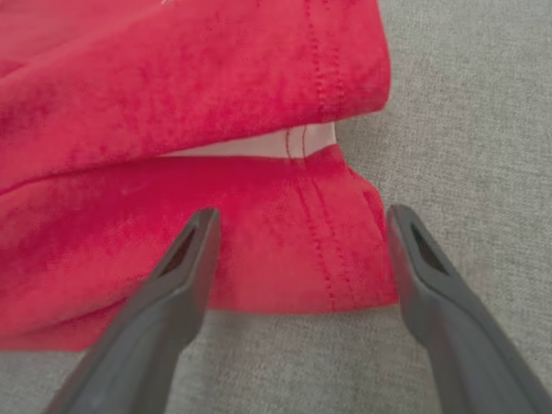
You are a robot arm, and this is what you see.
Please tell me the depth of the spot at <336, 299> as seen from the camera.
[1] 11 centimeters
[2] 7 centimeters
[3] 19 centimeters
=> [1]
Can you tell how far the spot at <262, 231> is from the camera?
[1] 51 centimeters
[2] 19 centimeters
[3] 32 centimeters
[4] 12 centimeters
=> [4]
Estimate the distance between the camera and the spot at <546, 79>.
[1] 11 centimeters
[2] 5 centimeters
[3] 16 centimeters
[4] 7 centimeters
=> [3]
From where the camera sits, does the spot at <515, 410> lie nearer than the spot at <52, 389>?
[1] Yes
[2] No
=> [1]
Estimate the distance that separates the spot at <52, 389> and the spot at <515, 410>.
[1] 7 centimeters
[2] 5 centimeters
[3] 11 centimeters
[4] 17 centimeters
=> [3]
